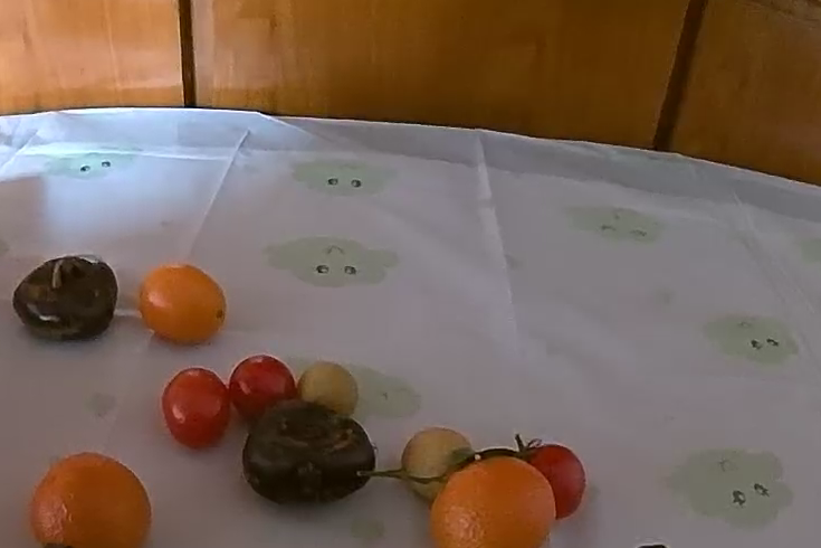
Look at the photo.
As the image shows it, is the round orange at pixel <494, 507> left or right of the dark fruit at pixel <302, 451>? right
Does the dark fruit at pixel <302, 451> exceed the width that fits between gripper fingers opened to 80 millimeters? Write 1 for yes and 0 for no. 0
For the dark fruit at pixel <302, 451>, the stationary target, which direction must the pale round fruit at pixel <432, 456> be moved horizontally in the image? left
